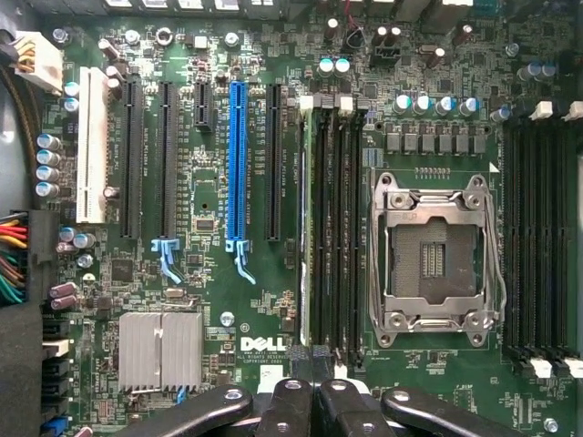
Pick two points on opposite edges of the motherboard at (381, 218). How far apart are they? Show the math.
Physical size ≈ 30.9 cm
Endpoints: (60, 219), (576, 218)
Size in pixels = √((576 − 60)² + (219 − 218)²) = 516 px
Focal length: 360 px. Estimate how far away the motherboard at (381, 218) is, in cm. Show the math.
Depth = focal length × physical size ÷ size in pixels = 360 × 30.9 ÷ 516 = 21.6 cm
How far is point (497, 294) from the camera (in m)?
0.213
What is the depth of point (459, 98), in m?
0.218
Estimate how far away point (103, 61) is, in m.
0.210
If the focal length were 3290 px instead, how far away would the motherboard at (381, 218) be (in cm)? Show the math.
Depth = focal length × physical size ÷ size in pixels = 3290 × 30.9 ÷ 516 = 197.0 cm
